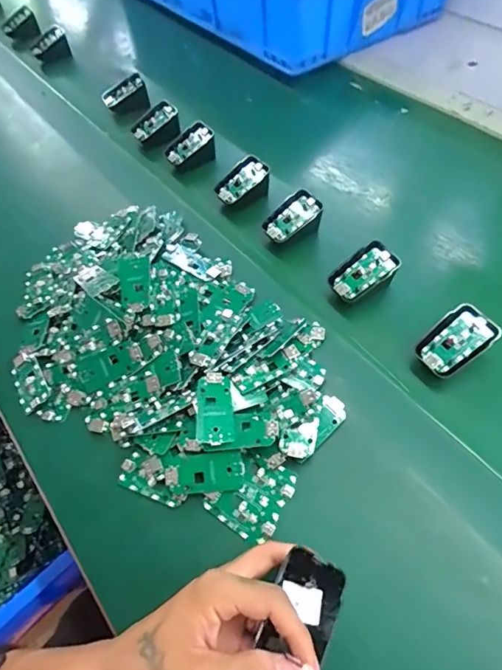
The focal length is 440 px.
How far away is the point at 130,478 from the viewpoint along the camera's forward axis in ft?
1.237

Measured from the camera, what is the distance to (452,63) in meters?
0.735

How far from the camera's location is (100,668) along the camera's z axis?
251 millimetres

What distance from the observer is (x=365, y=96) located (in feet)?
2.413

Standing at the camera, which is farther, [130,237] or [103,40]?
[103,40]

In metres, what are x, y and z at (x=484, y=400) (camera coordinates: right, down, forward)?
(0.367, 0.103, 0.686)

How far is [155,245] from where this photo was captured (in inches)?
18.95

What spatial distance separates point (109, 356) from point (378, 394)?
0.255m

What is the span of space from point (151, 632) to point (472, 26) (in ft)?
3.348

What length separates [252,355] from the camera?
0.404 meters

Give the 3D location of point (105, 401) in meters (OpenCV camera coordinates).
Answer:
(-0.134, 0.061, 0.406)

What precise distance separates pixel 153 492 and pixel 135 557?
49 mm

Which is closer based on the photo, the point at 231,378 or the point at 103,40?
the point at 231,378

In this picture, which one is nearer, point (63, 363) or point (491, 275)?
point (63, 363)

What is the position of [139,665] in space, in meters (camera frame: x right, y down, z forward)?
(-0.061, 0.182, 0.244)

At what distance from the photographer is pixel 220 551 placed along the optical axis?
0.341 m

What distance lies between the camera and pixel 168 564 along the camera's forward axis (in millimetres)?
342

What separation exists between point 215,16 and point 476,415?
81.3cm

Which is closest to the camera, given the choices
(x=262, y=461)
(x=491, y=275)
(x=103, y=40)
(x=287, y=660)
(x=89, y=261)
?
(x=287, y=660)

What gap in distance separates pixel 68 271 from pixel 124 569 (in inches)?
12.16

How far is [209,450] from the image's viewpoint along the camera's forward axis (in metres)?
0.362

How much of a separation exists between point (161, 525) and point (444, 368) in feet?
0.914

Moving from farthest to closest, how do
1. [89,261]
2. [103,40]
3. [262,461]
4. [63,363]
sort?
[103,40] → [89,261] → [63,363] → [262,461]
